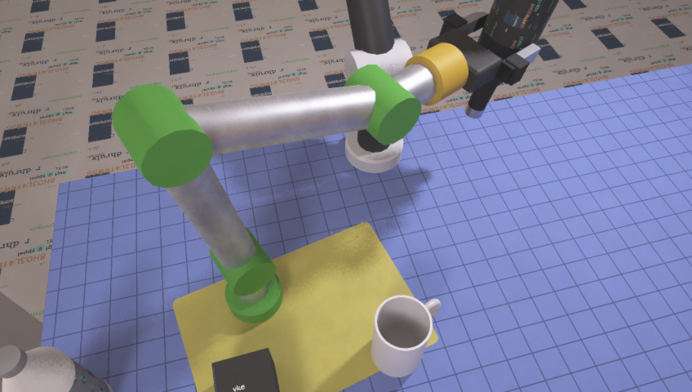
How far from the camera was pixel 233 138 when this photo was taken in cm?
43.9

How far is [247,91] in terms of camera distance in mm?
1918

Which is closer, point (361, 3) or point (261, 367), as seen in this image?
point (261, 367)

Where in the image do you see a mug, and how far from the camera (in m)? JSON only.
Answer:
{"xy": [401, 331], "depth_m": 0.706}

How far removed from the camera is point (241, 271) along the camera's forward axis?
60.5 centimetres

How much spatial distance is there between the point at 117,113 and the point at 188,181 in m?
0.082

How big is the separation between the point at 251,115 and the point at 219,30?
1.895 m

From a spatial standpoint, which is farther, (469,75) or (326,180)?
(326,180)

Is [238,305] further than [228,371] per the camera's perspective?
Yes

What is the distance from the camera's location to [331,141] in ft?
3.068

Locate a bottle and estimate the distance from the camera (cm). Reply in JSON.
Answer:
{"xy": [508, 38], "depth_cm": 64.1}

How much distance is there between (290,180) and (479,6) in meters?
1.779

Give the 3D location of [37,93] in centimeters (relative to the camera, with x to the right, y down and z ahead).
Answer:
(-122.3, -40.6, 191.1)

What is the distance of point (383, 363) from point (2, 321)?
0.939 meters

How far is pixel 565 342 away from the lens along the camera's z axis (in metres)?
0.701

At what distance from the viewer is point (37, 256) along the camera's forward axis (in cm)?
147.9

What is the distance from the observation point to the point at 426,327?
63.0 cm

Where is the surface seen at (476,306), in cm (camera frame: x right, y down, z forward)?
(19.9, 16.8, 73.4)

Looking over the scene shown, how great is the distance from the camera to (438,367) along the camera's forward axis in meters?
0.680
